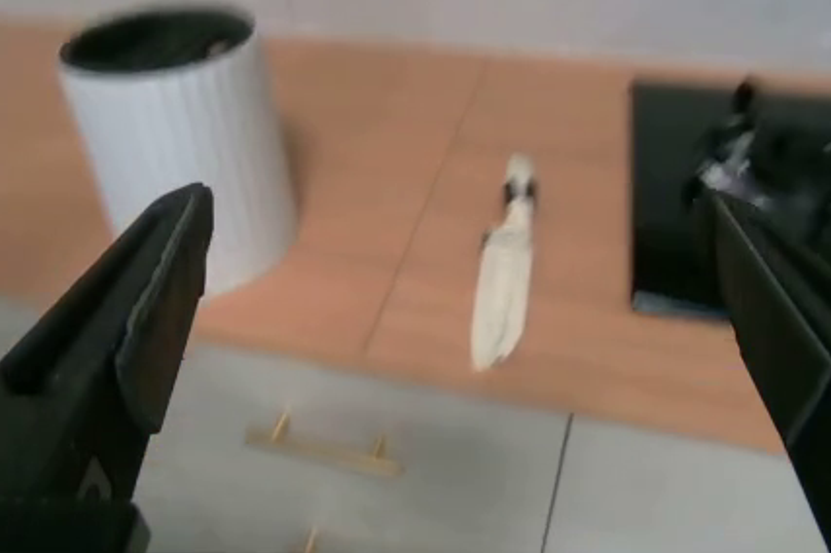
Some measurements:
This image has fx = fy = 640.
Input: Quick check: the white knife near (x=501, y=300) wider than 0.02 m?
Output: yes
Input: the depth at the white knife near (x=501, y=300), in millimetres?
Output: 491 mm
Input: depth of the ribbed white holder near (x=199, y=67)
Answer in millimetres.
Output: 428 mm
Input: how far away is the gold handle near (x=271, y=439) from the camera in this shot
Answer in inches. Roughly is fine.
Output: 24 in
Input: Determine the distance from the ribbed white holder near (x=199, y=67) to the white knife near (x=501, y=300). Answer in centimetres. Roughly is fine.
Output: 28 cm
